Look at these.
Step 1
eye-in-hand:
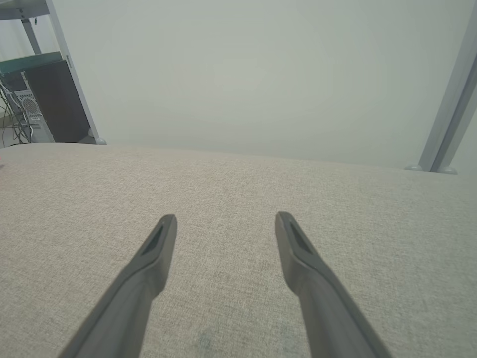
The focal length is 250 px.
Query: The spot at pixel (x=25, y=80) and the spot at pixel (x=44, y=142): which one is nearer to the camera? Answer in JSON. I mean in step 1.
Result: {"answer": "spot at pixel (x=25, y=80)"}
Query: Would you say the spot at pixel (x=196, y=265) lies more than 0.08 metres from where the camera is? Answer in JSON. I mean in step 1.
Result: {"answer": true}
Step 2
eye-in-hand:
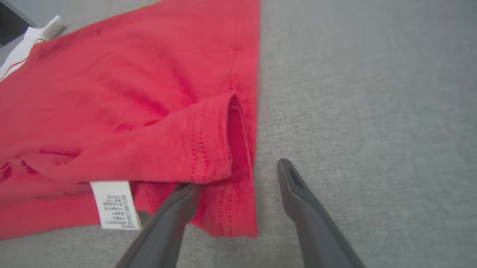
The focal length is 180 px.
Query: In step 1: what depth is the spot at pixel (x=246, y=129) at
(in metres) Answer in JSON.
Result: {"answer_m": 0.680}
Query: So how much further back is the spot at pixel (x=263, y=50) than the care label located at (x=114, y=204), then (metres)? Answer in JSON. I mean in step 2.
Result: {"answer_m": 0.032}
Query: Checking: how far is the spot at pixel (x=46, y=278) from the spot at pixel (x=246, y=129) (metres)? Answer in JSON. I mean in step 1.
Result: {"answer_m": 0.575}
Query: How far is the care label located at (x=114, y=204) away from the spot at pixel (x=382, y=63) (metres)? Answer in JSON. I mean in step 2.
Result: {"answer_m": 0.175}
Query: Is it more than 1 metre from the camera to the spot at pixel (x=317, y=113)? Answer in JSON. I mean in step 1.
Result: {"answer": false}
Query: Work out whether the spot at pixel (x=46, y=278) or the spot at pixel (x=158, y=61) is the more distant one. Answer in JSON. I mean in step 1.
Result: {"answer": "spot at pixel (x=158, y=61)"}
